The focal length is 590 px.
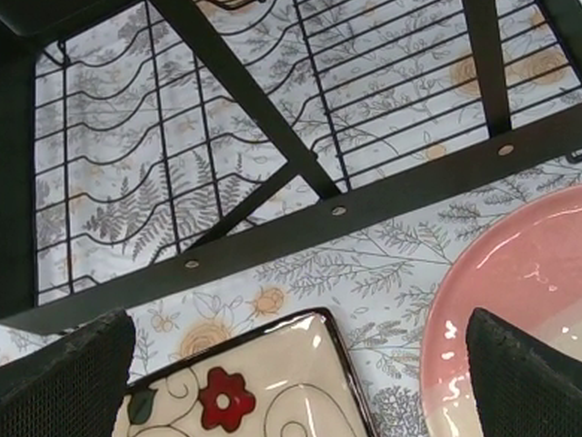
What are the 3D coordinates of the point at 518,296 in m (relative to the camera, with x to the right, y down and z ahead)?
(0.127, 0.043, 0.321)

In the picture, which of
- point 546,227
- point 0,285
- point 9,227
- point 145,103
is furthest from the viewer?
point 145,103

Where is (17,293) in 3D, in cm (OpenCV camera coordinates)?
(-19.8, 5.4, 42.4)

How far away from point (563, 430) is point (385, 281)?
0.898 feet

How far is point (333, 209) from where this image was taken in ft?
1.085

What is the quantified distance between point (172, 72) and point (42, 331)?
0.756ft

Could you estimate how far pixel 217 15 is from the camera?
1.657ft

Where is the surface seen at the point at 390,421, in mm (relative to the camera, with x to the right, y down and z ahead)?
(57, 116, 327)

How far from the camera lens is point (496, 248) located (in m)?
0.334

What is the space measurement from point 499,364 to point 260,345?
0.256 metres

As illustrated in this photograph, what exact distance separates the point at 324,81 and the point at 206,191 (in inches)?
4.71

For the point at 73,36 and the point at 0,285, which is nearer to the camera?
the point at 0,285

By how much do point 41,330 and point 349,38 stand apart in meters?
0.307

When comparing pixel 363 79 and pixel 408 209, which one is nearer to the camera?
pixel 408 209

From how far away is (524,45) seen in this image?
38.6cm

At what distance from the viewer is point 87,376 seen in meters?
0.116

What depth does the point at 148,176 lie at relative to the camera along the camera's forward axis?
1.528 feet

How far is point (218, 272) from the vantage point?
14.84 inches

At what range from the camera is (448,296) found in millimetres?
333

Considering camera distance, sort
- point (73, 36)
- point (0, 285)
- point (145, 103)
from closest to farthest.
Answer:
point (0, 285) → point (145, 103) → point (73, 36)

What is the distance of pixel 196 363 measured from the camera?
0.373m

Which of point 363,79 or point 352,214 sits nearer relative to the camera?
point 352,214
